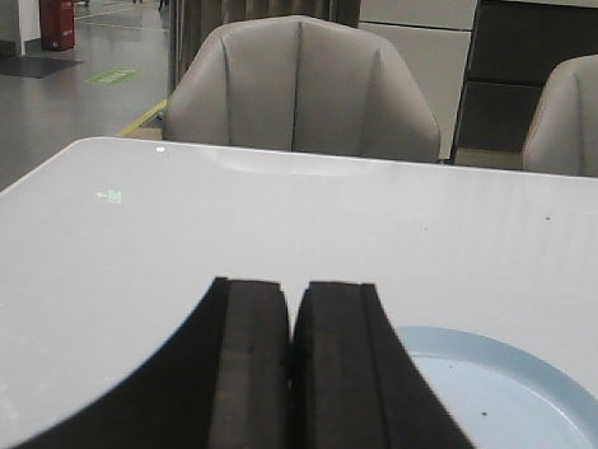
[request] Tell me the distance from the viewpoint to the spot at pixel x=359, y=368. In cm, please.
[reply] 9.0
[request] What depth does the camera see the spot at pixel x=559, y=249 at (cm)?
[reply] 66.7
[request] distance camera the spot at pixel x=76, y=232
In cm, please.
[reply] 61.6
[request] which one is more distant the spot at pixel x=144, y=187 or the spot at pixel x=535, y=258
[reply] spot at pixel x=144, y=187
